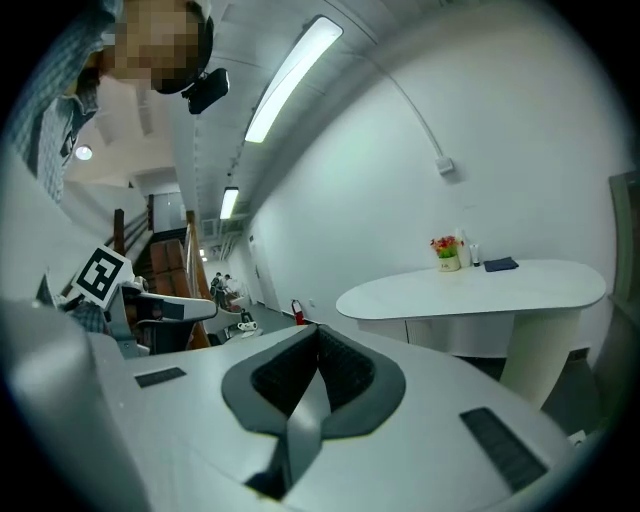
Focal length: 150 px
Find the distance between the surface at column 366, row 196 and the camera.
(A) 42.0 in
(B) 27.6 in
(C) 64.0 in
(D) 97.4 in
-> A
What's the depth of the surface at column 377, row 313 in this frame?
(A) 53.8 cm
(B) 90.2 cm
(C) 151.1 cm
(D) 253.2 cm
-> A
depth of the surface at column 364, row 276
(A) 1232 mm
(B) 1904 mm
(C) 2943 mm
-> A
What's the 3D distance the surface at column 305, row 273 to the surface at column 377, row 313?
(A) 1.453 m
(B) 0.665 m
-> A
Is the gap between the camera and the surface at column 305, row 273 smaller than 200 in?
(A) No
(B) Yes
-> B
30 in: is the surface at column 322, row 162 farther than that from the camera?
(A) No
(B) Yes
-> B
